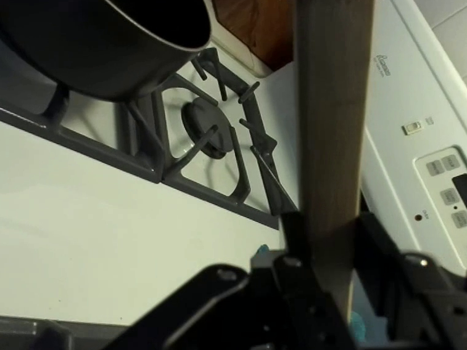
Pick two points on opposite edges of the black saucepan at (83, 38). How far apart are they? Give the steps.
Real span ≈ 15.6 cm
Edge pixels: (4, 38), (209, 38)
Span in the image = 209 - 4 = 205 px
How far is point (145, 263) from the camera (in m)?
0.366
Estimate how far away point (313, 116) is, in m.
0.133
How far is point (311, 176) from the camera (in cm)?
14.5
